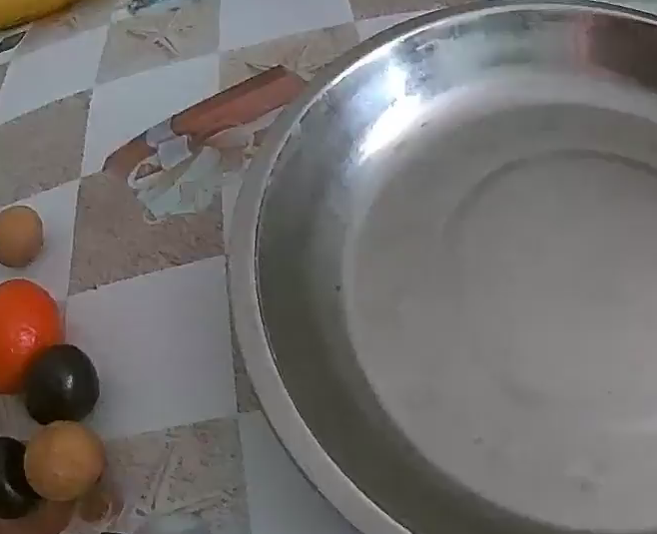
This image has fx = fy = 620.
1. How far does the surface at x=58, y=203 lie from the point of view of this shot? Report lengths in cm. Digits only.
26
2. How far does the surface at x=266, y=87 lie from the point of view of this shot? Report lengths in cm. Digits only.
27
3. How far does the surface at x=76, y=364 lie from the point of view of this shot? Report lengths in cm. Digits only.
19
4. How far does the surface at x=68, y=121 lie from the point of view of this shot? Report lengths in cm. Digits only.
29
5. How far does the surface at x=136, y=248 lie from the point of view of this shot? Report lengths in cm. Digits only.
23
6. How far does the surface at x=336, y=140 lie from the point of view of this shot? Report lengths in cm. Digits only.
22
